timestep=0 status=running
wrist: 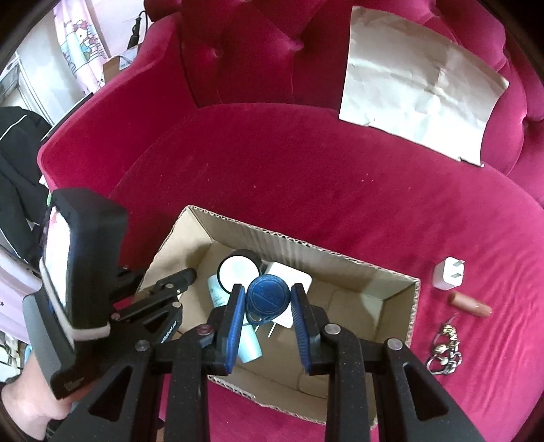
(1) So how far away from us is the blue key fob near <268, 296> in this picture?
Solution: about 0.115 m
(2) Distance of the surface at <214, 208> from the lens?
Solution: about 0.258 m
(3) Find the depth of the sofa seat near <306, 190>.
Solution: about 0.250 m
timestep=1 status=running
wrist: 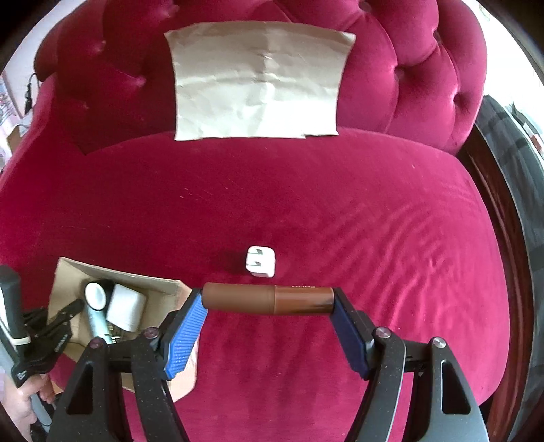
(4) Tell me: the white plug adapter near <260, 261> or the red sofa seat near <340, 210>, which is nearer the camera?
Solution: the white plug adapter
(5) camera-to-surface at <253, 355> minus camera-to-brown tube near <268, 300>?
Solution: about 0.097 m
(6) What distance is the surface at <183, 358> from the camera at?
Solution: about 0.071 m
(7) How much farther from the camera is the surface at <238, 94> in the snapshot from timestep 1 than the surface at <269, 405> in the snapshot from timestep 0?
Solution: 0.218 m
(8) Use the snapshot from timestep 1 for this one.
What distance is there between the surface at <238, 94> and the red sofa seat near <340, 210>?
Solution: about 0.272 m
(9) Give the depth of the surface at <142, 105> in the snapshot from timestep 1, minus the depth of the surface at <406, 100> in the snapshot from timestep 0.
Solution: 0.075 m
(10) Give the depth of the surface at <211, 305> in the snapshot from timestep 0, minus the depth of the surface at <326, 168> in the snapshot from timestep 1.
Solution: -0.102 m
